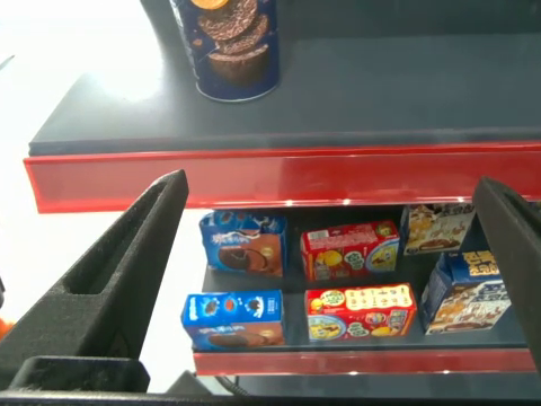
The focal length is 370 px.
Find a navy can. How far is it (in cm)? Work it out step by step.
Location: (232, 45)
Opposite edges: (187, 51), (277, 51)
Size in pixels = 277 - 187 = 90 px
True size ≈ 6.1 cm
Distance from the camera = focal length * true size / size in pixels = 370 * 6.1 / 90 = 25.1 cm
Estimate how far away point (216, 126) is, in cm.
24.5
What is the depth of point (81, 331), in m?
0.07
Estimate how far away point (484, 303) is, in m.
0.49
